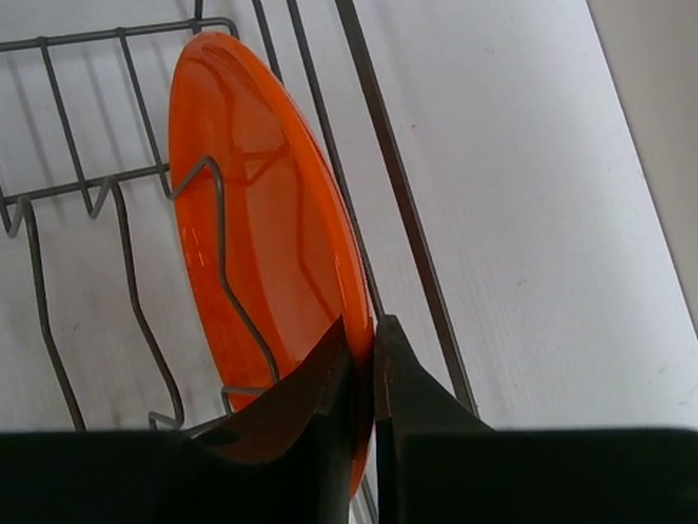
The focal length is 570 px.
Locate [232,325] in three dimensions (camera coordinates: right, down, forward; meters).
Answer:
(-0.047, 0.026, 0.233)

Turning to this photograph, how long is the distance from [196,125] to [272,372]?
0.094 metres

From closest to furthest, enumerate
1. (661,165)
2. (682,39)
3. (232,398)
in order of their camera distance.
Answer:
(232,398) < (682,39) < (661,165)

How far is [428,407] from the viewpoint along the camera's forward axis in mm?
85

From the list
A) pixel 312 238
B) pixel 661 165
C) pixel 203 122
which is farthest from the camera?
pixel 661 165

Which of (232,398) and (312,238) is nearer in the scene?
(312,238)

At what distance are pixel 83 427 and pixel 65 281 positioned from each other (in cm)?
6.2

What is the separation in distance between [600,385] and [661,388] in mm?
45

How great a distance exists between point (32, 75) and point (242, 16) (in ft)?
0.322

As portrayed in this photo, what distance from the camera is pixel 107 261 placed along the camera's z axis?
25.3 cm

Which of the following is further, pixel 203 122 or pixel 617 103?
pixel 617 103

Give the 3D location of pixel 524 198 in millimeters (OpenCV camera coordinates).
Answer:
(100, -36, 316)

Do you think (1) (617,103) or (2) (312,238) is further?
(1) (617,103)

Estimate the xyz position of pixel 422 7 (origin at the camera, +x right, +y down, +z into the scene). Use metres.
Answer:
(0.041, -0.141, 0.309)

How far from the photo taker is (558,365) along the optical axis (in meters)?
0.313

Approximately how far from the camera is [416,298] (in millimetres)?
293

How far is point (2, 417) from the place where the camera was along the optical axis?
238 mm

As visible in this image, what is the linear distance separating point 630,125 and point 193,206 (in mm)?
266

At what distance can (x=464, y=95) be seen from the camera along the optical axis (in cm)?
31.1

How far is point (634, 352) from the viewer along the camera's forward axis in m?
0.327

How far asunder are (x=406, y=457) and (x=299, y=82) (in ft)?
0.896

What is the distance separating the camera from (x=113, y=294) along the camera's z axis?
0.253 meters

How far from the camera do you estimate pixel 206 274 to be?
0.239 meters
